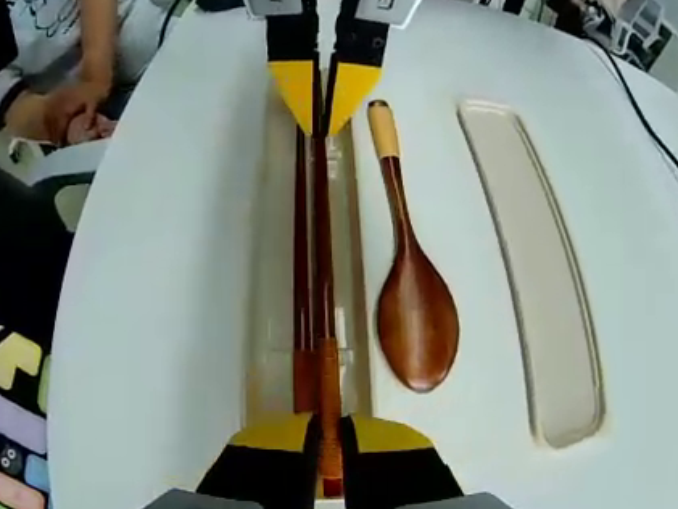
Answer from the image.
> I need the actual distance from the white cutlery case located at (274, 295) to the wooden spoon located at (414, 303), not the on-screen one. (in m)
roughly 0.065 m
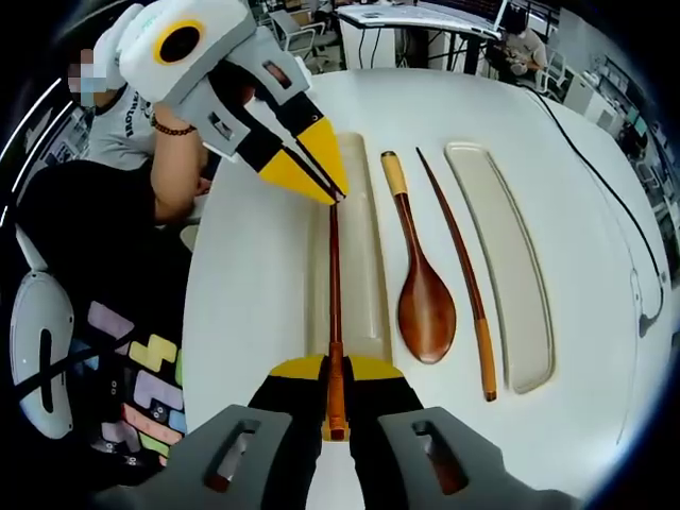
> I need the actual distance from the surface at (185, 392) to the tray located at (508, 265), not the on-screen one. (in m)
roughly 0.289 m
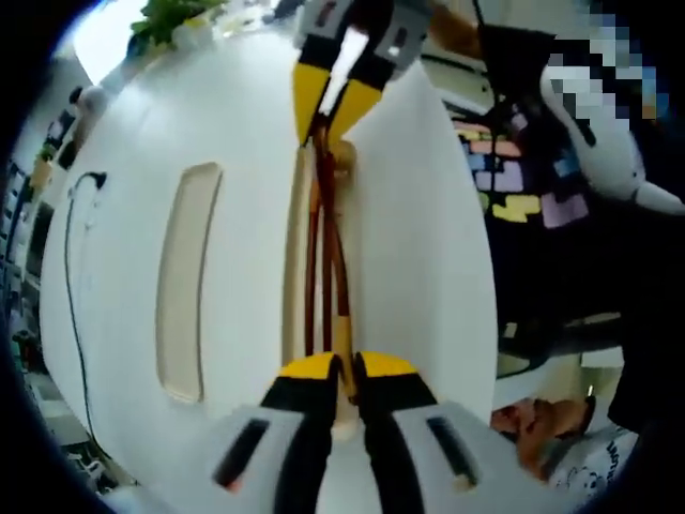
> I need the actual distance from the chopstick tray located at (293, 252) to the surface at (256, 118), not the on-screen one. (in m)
roughly 0.182 m
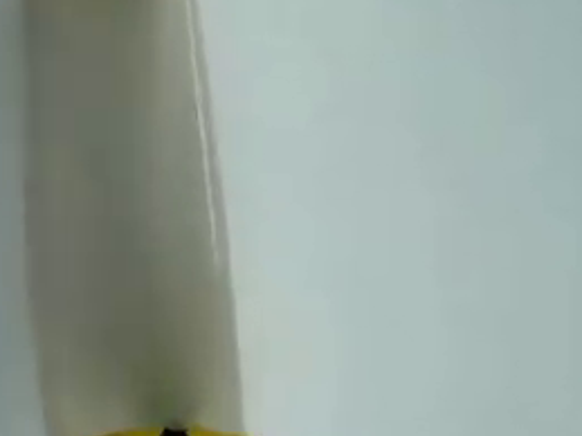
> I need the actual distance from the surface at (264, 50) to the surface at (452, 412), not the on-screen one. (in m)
roughly 0.158 m
